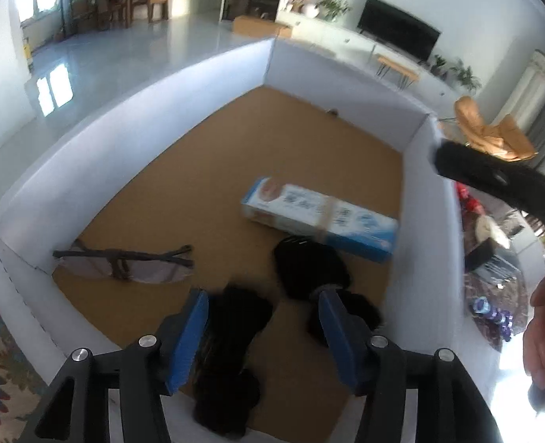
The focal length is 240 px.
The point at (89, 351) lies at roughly 6 cm from the camera.
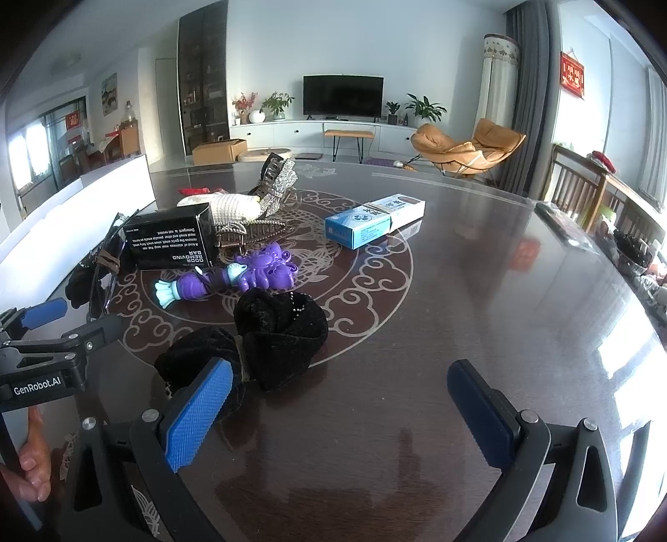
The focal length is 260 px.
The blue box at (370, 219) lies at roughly 27 cm from the camera.
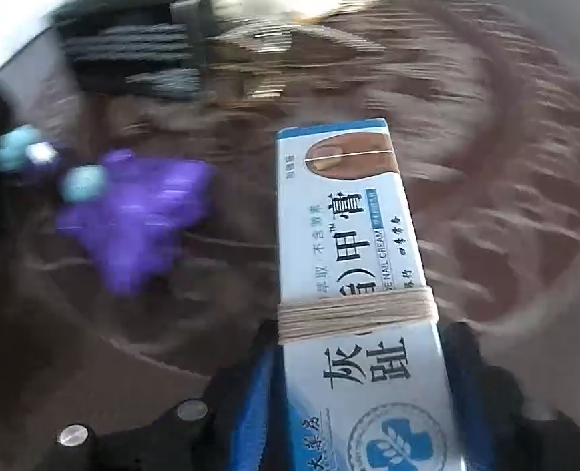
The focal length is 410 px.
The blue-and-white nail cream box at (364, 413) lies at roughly 10 cm from the camera.
